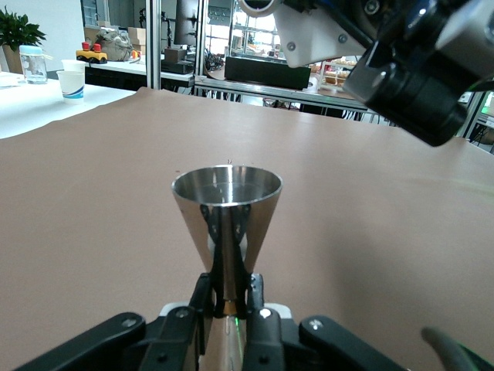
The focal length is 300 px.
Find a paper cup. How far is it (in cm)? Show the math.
Position in the image: (71, 79)
Opposite edges: (61, 87), (82, 87)
Apparent size = 82 - 61 = 21 px
Actual size ≈ 5.8 cm
Depth = focal length × actual size / apparent size = 300 × 5.8 / 21 = 82.9 cm
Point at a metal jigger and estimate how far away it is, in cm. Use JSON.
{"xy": [249, 189], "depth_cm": 14.4}
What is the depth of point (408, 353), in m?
0.25
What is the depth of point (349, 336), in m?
0.10
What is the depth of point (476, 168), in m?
0.76
